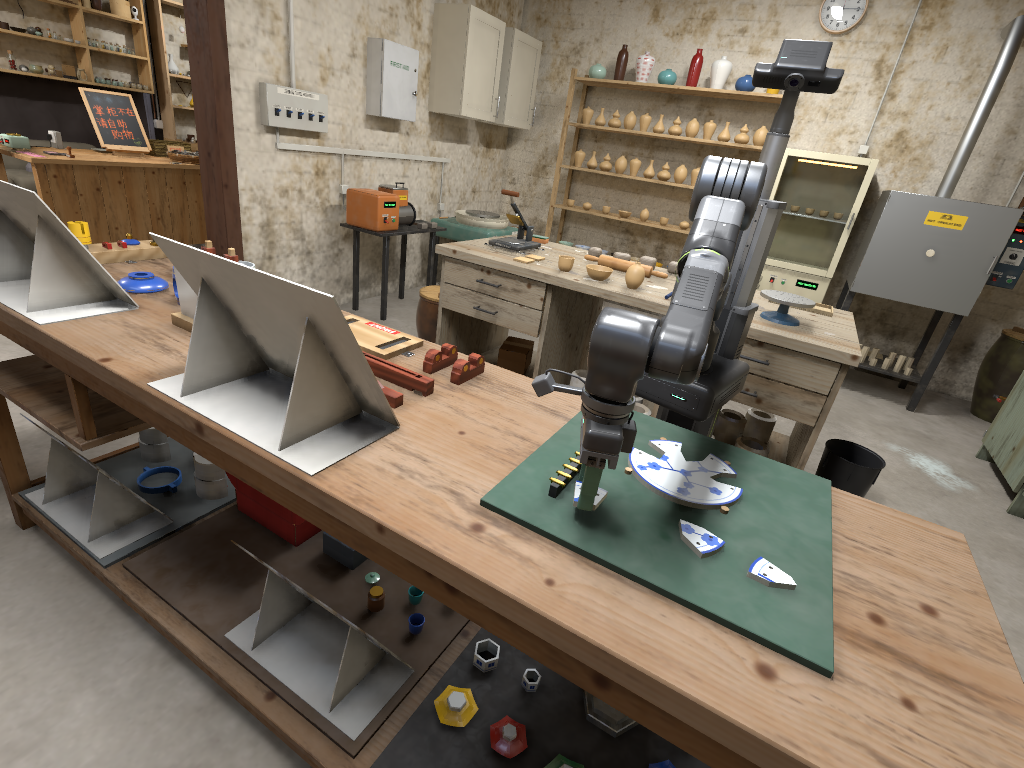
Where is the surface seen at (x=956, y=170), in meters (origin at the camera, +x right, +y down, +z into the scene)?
(2.922, -1.403, 3.408)

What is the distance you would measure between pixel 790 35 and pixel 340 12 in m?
3.254

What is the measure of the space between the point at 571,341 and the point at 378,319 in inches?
68.27

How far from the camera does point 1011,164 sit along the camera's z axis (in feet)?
11.582

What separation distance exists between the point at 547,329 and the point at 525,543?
5.751 feet

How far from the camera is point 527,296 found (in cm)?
233.4

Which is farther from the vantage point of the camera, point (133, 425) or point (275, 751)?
point (133, 425)

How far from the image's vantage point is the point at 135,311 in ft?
4.012

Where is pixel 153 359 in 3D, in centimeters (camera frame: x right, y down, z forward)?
(-70.4, -4.8, 101.8)

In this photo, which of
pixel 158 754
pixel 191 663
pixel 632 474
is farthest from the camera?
pixel 191 663

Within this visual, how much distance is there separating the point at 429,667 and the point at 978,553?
2407mm

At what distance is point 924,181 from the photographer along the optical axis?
3.778m

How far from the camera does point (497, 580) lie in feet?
2.058

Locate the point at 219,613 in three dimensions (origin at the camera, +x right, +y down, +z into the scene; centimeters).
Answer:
(-72.5, 56.9, 128.4)

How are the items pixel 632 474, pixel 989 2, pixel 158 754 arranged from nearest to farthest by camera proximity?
1. pixel 632 474
2. pixel 158 754
3. pixel 989 2

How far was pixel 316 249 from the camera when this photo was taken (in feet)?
11.997

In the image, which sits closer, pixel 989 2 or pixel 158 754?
pixel 158 754

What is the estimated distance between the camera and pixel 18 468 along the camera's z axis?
1.556 metres

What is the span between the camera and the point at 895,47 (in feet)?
11.948

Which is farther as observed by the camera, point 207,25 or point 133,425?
point 207,25

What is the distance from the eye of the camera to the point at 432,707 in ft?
3.765

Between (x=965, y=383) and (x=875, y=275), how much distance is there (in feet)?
4.658

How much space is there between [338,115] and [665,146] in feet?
9.037
